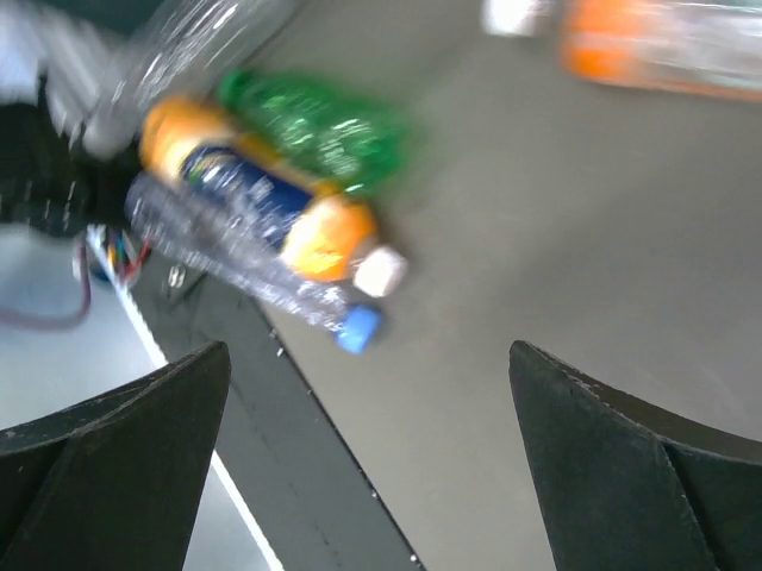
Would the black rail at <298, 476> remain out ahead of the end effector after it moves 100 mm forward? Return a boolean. false
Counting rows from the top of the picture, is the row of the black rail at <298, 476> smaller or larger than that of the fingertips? larger
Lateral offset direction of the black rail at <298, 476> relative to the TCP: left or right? left
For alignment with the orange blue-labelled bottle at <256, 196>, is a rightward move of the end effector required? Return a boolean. false
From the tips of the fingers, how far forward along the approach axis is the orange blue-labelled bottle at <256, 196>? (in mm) 164
